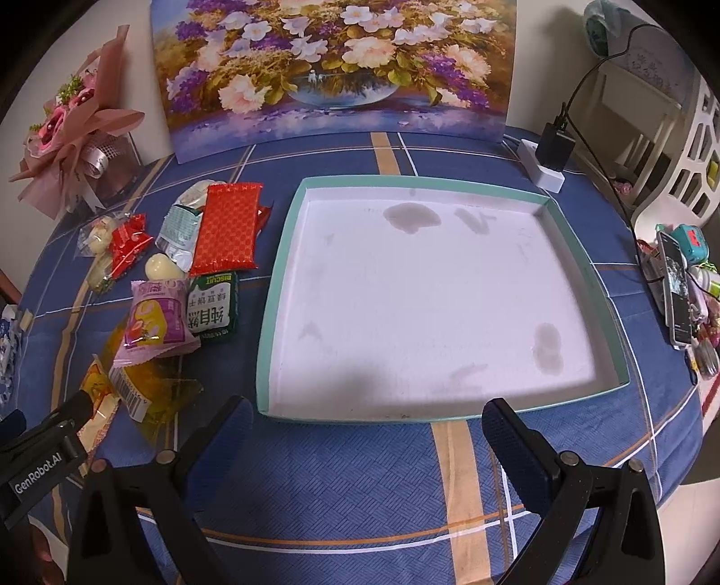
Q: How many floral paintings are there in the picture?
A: Just one
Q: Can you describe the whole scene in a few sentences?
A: A table with a blue striped and checked cloth holds a shallow white tray with a teal rim, and a group of wrapped snacks lies to its left. A floral painting stands behind the tray, with a wrapped bouquet at the left and a phone among some clutter at the right. Dark gripper parts reach in from the bottom of the view.
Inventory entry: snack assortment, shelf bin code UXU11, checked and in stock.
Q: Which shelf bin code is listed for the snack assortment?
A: The shelf bin code listed is UXU11.
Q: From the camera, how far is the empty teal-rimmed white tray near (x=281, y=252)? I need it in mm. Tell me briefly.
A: The depth is 213 millimeters.
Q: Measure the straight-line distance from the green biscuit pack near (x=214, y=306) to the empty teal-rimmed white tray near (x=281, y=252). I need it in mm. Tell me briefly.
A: That's roughly 70 millimeters.
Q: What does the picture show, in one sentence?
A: It shows a robotic gripper's view of a cloth-covered table with packaged snacks beside an empty white tray.
